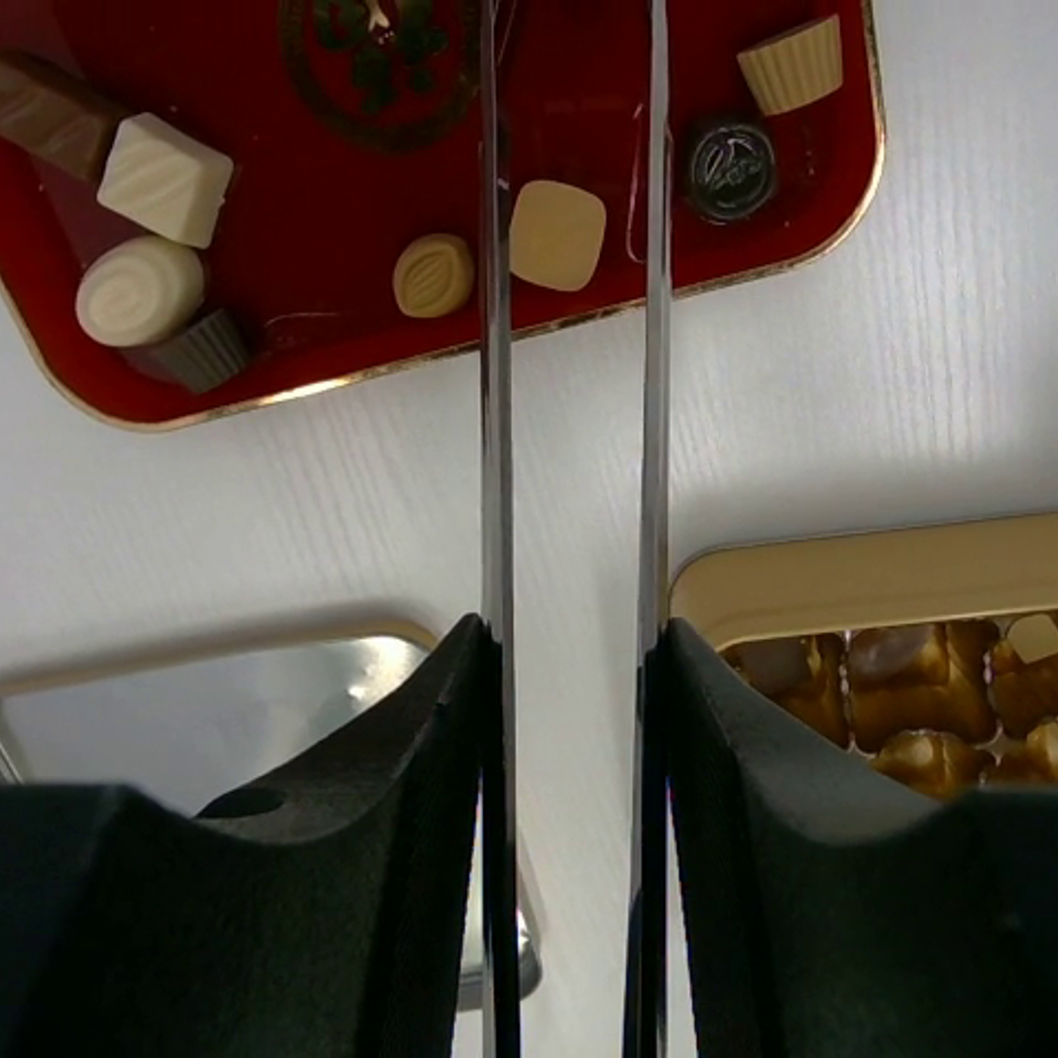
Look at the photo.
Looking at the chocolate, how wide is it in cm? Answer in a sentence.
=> Width-wise, the chocolate comes in at 3.3cm.
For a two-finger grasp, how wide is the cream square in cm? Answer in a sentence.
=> From the image, the width of the cream square is estimated at 2.5cm.
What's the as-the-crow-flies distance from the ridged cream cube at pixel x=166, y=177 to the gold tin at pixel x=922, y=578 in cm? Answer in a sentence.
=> A straight line from the ridged cream cube to the gold tin would be 23.5cm long.
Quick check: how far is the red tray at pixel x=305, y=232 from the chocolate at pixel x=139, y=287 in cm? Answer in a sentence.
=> The straight-line distance between the red tray and the chocolate is 4.8cm.
